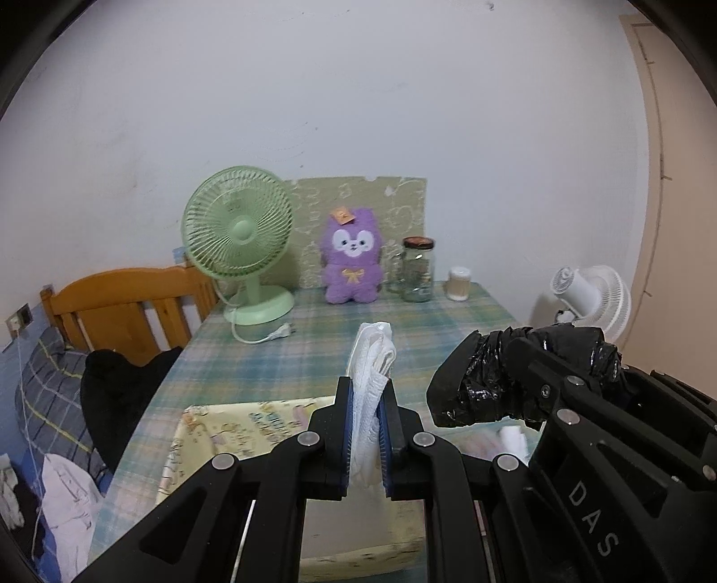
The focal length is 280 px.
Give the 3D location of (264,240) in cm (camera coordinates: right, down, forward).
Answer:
(-17.7, -13.5, 47.0)

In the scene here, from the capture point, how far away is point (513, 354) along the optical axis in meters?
0.112

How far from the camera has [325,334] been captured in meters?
0.521

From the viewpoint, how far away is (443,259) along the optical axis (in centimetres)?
71.6

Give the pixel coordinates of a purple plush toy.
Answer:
(352, 259)

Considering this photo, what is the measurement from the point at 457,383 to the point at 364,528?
184 millimetres

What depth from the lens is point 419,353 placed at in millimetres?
462

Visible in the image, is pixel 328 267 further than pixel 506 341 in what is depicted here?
Yes

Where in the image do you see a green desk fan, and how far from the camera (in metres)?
(239, 241), 0.434 metres

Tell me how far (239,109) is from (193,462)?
2.299 feet

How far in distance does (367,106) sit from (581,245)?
82.7 cm

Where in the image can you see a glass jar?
[417, 269]

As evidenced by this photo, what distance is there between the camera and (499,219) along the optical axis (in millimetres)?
671

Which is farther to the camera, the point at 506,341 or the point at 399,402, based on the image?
the point at 399,402

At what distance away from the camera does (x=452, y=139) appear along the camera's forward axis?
0.562m

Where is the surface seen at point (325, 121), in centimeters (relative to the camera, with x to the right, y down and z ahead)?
(-8.4, -44.6, 52.3)

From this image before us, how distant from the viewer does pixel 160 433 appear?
29.0cm

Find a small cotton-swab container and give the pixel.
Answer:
(459, 283)

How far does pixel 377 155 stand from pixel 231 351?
536 millimetres

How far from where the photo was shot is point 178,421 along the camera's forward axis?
0.316 m

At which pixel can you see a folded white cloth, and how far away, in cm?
(370, 363), 11.3 cm

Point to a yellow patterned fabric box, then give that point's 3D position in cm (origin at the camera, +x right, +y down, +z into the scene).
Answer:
[233, 431], at (-12.9, 11.7, 23.8)

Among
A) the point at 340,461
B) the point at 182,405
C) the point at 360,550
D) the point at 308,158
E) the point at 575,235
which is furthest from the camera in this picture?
the point at 575,235
